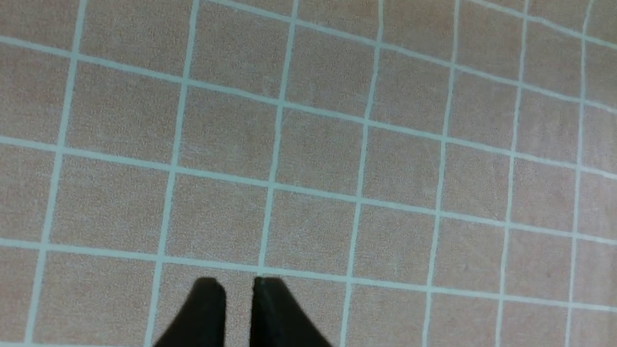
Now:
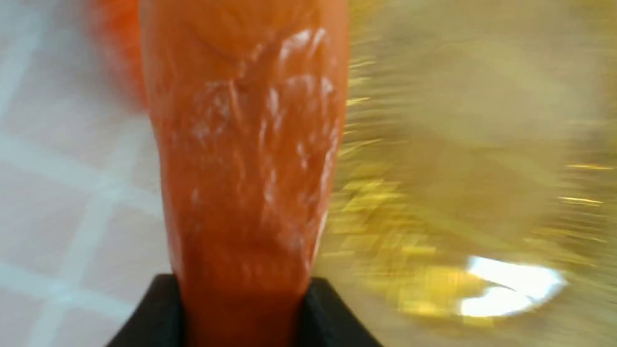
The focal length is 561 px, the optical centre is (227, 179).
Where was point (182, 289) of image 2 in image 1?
on the gripper
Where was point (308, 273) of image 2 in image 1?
moved
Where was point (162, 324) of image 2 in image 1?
on the gripper
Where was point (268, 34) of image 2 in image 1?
out of view
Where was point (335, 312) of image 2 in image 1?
on the gripper
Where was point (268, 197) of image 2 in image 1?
out of view
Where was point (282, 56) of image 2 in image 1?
out of view
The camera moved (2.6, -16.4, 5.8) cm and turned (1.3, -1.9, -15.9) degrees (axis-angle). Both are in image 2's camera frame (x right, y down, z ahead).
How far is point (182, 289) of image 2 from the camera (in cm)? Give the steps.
Same point in image 1: it moves with the camera, so can't triangulate
Depth by eye ≈ 9.8 cm
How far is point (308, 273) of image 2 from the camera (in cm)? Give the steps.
Same point in image 1: it moved, so can't triangulate
Depth by eye ≈ 10.2 cm
